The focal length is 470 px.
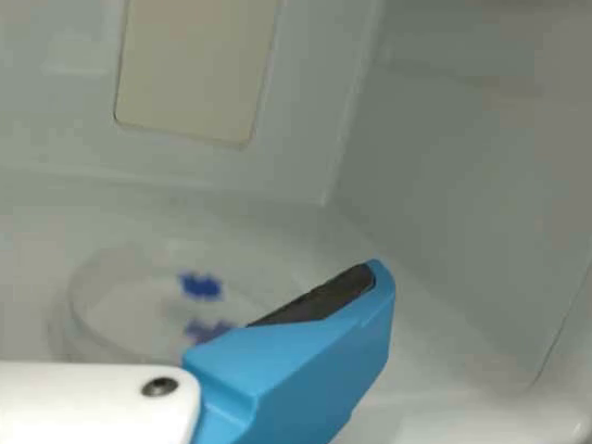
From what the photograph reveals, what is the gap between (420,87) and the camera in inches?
12.54

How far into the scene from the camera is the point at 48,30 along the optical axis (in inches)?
12.04

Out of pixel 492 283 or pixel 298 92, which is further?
pixel 298 92

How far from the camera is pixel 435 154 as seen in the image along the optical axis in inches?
11.78

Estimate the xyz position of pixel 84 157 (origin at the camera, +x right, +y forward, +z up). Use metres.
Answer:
(-0.148, 0.339, 0.045)

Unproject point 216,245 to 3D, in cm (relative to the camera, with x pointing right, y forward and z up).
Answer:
(-4.9, 29.5, -1.5)

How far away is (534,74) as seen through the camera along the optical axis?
0.236 meters

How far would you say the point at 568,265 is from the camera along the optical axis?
20.9 cm

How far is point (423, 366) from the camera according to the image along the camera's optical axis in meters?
0.224

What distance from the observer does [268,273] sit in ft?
0.914

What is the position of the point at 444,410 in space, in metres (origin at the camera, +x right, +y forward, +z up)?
(0.061, 0.195, -0.078)

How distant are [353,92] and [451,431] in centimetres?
26.7

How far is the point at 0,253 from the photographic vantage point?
23.8 centimetres

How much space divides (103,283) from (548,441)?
20.4 centimetres

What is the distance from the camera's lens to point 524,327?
227 mm

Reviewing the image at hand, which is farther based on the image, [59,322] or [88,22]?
[88,22]

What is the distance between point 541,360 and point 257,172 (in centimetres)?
23.8

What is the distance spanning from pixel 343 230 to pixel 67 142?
206 millimetres

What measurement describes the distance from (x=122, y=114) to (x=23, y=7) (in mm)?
83

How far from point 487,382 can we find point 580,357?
0.043 metres

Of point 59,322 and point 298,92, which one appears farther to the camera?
point 298,92
